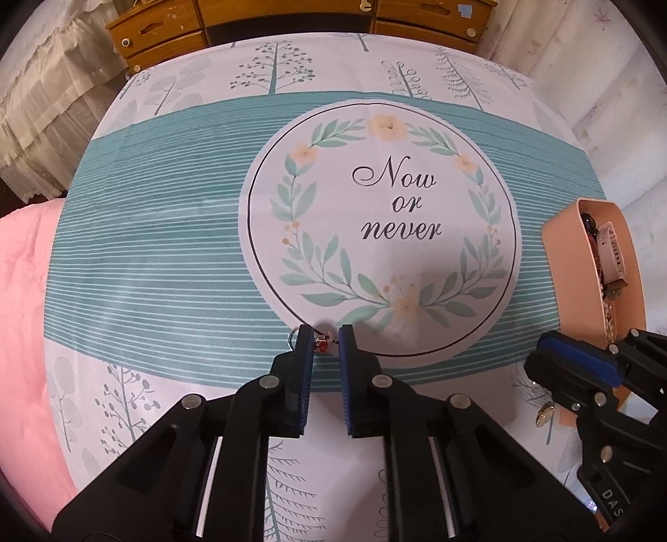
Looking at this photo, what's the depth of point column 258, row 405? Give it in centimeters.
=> 6.7 cm.
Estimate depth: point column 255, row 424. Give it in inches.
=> 2.3 in.
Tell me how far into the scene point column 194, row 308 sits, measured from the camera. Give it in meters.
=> 0.139 m.
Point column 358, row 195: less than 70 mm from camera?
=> No.
